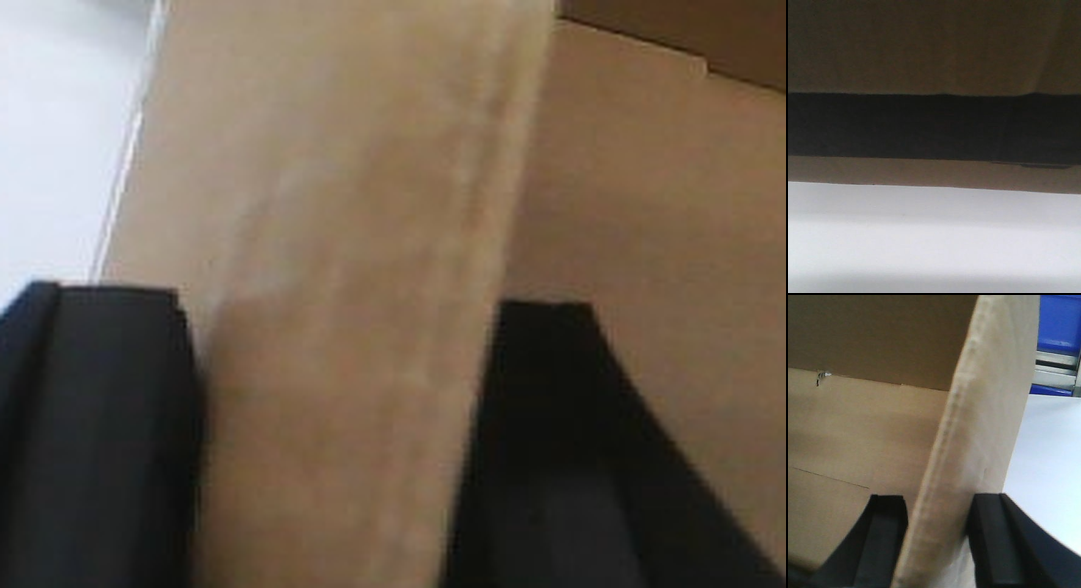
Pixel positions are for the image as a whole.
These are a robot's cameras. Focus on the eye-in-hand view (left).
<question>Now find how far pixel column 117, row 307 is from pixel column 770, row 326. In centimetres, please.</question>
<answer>29.0 centimetres</answer>
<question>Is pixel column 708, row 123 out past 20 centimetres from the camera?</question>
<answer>yes</answer>
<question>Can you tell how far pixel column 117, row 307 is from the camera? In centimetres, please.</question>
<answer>10.5 centimetres</answer>
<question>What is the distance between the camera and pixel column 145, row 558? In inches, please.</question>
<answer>3.3 inches</answer>
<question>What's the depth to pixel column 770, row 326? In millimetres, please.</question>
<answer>371 millimetres</answer>
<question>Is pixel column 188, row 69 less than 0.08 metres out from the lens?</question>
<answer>no</answer>
